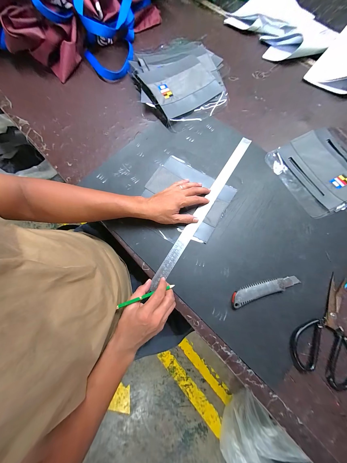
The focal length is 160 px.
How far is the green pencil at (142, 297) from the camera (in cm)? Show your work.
Edges: (116, 308), (174, 285)
Physical size parallel to the image plane ~ 13.1 cm
Apparent size = sqrt((174 - 116)**2 + (308 - 285)**2) = 62 px
Distance from the camera = focal length * physical size / apparent size = 160 * 13.1 / 62 = 33.8 cm
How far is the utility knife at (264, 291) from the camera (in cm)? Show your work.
Edges: (231, 302), (296, 277)
Physical size parallel to the image plane ~ 16.0 cm
Apparent size = sqrt((296 - 231)**2 + (302 - 277)**2) = 70 px
Distance from the camera = focal length * physical size / apparent size = 160 * 16.0 / 70 = 36.6 cm
